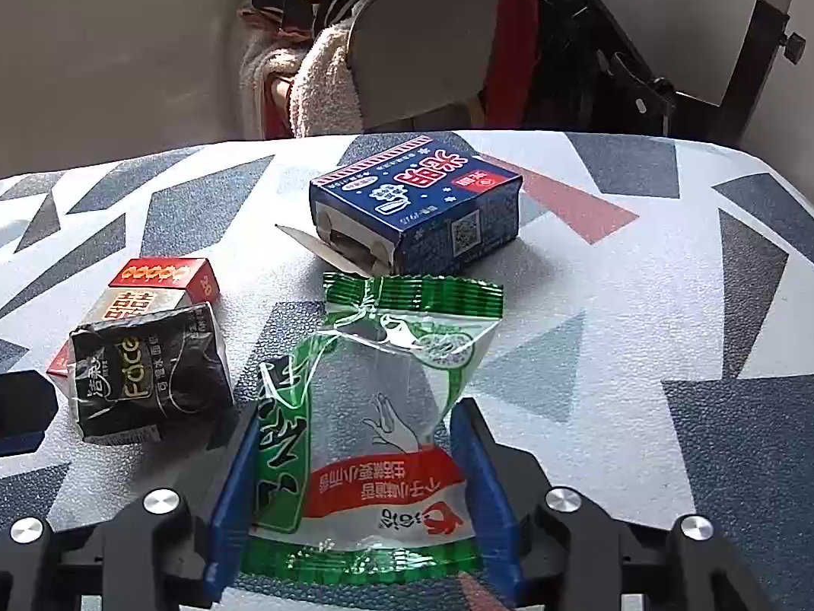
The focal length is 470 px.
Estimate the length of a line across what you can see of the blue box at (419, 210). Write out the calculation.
Real size ≈ 10.3 cm
Edges: (331, 246), (514, 172)
Apparent size = √((514 - 331)² + (246 - 172)²) = 197 px
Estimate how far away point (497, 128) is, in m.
0.845
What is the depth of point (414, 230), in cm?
20.1
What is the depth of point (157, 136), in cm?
108.1
